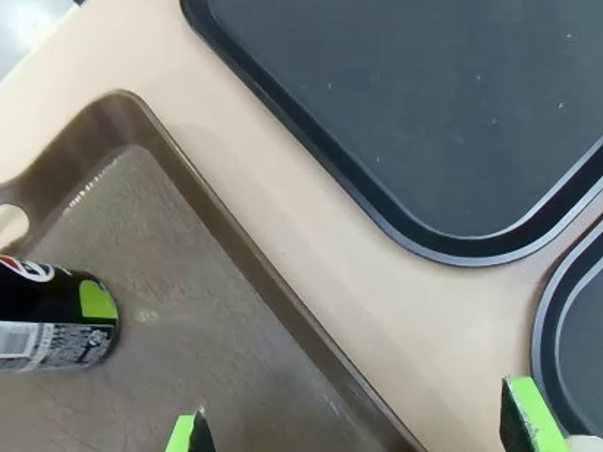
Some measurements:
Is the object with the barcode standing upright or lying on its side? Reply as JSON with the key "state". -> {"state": "lying on its side"}
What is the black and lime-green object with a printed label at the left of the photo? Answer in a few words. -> A soda can
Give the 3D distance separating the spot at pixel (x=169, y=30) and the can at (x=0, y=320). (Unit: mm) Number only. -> 199
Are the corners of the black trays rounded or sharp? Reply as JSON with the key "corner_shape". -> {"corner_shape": "rounded"}
